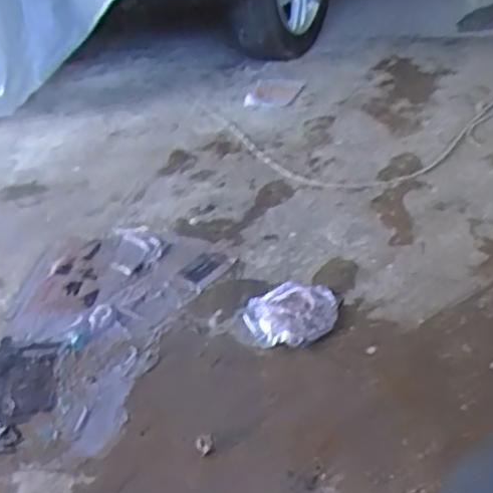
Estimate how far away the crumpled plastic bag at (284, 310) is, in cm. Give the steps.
Edge pixels: (242, 315), (338, 315)
True span: about 20.8 cm
Apparent span = 338 - 242 = 96 px
Focal length: about 620 px
Depth = focal length * true span / apparent span = 620 * 20.8 / 96 = 134.3 cm
